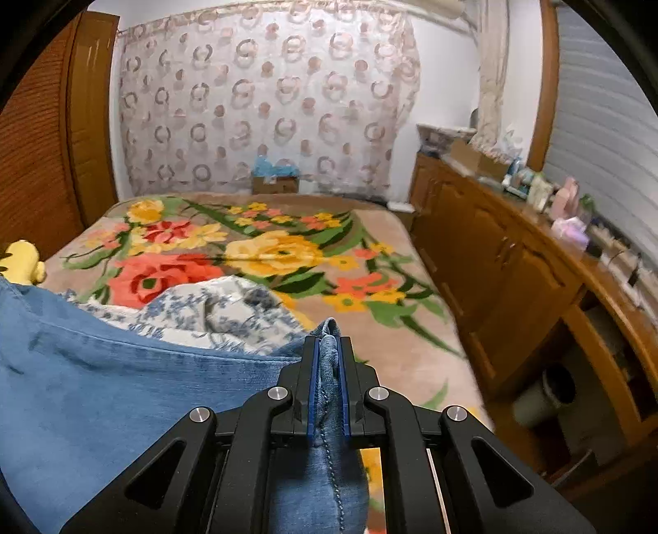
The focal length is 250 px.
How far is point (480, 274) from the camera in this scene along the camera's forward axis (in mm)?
1159

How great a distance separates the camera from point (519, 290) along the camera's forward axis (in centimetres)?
88.9

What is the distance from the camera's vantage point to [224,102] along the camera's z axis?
1.473 metres

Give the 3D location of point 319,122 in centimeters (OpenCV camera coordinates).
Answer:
(-4.5, -119.5, 167.9)

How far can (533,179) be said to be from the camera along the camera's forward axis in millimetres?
1103

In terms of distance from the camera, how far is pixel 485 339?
1078mm

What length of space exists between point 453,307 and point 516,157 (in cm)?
111.7

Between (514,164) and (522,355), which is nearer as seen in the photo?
(522,355)

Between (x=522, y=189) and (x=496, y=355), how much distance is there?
3.603 feet

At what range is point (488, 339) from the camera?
105.5 cm

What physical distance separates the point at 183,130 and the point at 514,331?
254.0cm

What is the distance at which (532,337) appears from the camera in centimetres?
79.1

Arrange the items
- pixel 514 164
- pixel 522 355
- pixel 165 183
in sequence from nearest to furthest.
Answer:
pixel 522 355, pixel 514 164, pixel 165 183

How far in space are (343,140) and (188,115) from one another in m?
1.273

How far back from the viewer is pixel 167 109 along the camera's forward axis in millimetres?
1406

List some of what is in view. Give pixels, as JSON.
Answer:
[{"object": "pants", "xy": [123, 390]}]

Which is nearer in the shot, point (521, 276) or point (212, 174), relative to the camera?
point (521, 276)

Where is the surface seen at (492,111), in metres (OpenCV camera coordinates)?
(1.239, -1.239, 1.264)
